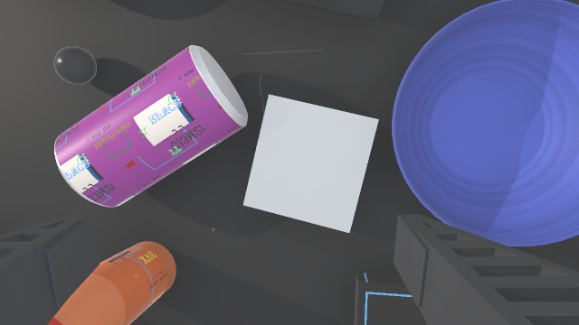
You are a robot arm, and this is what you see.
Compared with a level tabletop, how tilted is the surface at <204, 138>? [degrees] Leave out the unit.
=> 62
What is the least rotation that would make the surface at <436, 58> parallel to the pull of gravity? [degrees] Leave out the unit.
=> 41
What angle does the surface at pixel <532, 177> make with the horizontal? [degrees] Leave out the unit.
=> 33
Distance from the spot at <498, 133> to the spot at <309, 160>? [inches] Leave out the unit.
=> 6
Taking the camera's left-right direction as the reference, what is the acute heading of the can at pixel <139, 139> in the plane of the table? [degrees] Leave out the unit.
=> 31
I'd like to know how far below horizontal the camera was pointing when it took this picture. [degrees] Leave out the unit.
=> 83
